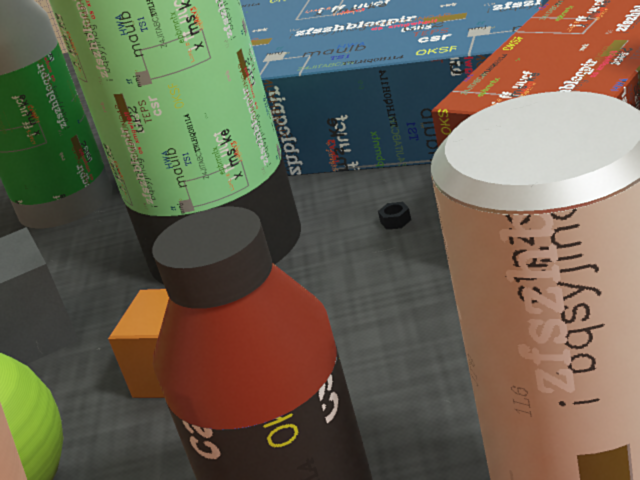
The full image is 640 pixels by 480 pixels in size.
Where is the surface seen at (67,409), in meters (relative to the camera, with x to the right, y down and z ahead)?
(-0.101, 0.068, 0.421)

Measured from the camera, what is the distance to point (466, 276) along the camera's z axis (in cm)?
24.6

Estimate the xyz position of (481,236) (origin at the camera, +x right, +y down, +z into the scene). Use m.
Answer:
(0.036, -0.001, 0.233)

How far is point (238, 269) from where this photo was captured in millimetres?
272

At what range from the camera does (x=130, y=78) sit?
1.382 ft

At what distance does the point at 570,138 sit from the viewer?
237 mm

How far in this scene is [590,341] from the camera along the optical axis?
0.785 feet

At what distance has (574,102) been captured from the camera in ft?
0.826

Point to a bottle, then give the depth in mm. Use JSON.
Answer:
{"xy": [249, 359], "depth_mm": 276}

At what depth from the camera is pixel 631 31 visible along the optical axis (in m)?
0.421

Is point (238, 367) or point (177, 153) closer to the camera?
point (238, 367)

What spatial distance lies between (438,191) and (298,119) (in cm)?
29.5

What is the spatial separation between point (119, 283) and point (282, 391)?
23.4 centimetres

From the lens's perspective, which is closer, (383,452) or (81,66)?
(383,452)

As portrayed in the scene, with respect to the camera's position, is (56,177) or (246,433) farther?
(56,177)

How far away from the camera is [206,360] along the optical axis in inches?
10.93

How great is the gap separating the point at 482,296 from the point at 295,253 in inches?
9.61
